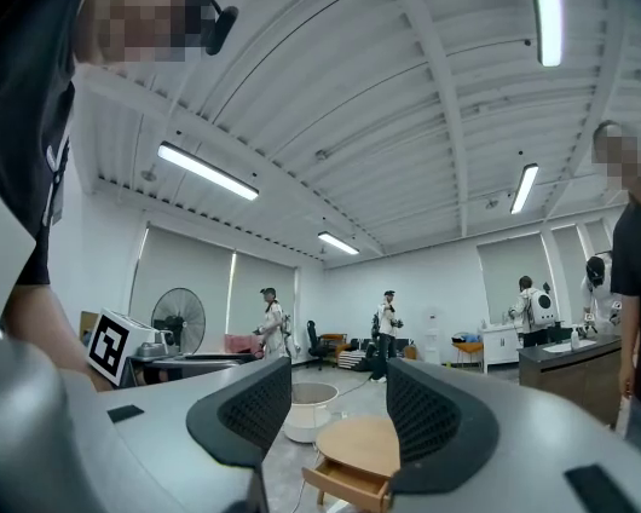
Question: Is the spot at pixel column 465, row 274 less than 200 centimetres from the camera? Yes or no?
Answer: no

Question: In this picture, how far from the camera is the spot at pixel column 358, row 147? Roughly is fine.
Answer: 181 centimetres

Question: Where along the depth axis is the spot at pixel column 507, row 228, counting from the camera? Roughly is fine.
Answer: 262 centimetres

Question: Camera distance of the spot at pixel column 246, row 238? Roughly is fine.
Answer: 374 centimetres

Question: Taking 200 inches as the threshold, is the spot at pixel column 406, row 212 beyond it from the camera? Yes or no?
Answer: no

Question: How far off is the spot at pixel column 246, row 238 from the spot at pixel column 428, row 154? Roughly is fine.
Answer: 351 centimetres

